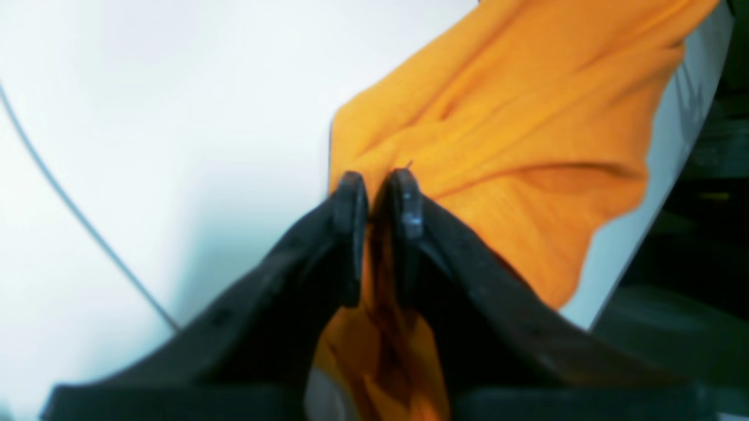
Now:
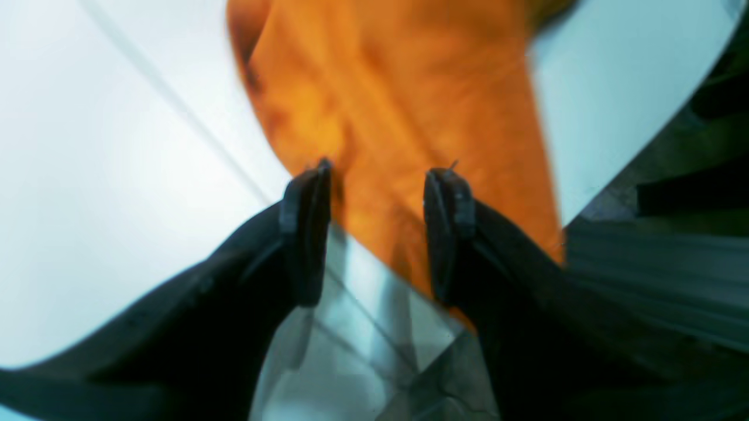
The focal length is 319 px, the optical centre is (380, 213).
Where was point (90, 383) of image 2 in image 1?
on the gripper
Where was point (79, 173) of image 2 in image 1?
out of view
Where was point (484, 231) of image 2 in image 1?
on the gripper
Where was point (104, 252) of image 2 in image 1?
out of view
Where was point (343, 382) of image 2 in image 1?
out of view
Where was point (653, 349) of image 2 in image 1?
on the gripper
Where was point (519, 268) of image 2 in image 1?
on the gripper
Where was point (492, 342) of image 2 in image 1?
on the gripper
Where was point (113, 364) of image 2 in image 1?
on the gripper
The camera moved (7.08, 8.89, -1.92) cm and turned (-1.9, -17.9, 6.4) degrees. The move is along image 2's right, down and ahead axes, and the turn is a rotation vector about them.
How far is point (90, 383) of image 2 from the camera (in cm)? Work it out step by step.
Same point in image 1: it moves with the camera, so can't triangulate
Estimated depth ≈ 4.3 cm
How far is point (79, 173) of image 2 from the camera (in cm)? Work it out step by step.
Same point in image 1: out of view, so can't triangulate
Estimated depth ≈ 12.5 cm
